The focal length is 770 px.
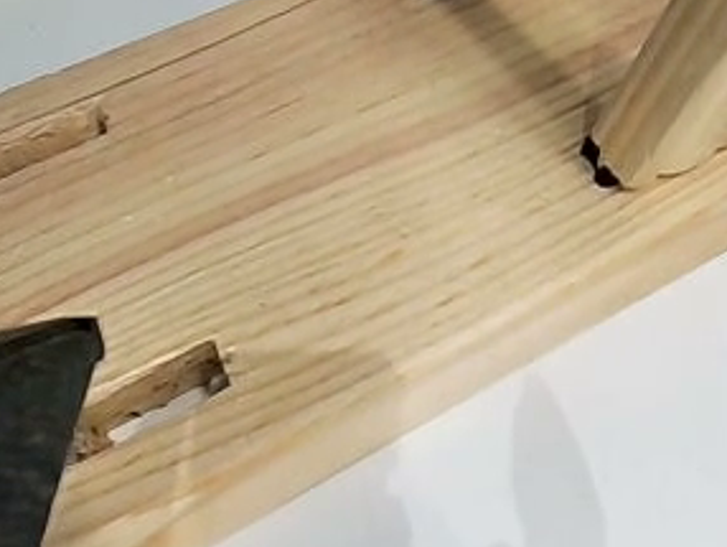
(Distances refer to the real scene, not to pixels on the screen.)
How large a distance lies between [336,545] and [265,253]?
0.217ft

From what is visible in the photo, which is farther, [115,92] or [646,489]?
[115,92]

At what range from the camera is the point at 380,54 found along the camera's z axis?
0.209 meters

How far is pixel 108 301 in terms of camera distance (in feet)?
0.583

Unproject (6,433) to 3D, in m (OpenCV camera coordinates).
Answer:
(-0.036, 0.017, 0.084)

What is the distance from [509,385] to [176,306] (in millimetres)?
77

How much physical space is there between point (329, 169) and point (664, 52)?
0.082 m

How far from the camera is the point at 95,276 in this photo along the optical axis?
18.2 centimetres

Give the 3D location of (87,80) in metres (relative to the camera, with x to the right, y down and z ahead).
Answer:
(-0.072, -0.051, 0.217)

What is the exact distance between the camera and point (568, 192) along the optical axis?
6.97 inches

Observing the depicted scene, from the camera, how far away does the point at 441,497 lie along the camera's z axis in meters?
0.169

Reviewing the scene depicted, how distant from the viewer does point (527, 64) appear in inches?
7.89

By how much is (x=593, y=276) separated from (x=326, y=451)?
0.230 feet

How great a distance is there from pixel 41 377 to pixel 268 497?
0.281 ft

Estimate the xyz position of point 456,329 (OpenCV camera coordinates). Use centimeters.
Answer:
(2.0, 1.2, 16.3)

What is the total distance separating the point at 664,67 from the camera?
152 millimetres

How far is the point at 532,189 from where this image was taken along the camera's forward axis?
7.04 inches

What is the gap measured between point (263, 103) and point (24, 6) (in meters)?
0.125

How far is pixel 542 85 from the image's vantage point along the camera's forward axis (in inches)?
7.71
